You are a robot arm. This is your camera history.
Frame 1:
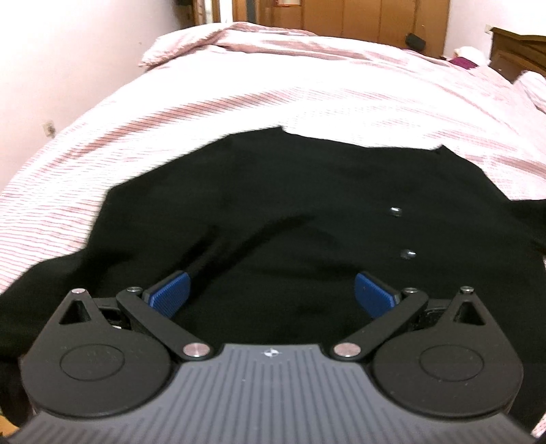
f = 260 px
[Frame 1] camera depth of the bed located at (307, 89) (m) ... 0.481
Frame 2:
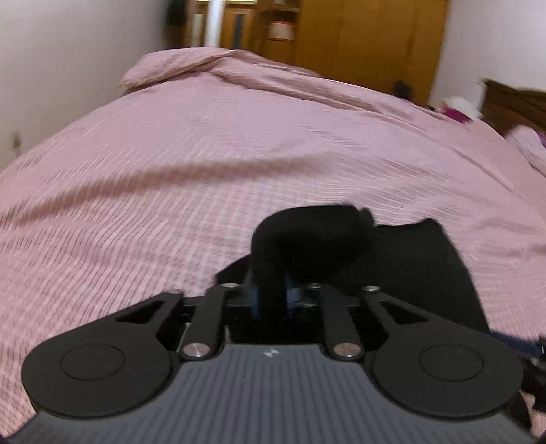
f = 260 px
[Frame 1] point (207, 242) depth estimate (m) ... 0.217
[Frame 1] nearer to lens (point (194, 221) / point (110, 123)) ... point (194, 221)
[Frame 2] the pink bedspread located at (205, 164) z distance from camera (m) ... 0.298
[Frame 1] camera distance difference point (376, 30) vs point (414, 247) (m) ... 1.881
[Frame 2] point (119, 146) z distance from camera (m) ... 0.329
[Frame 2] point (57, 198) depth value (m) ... 0.213
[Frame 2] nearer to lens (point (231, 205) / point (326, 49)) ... point (231, 205)
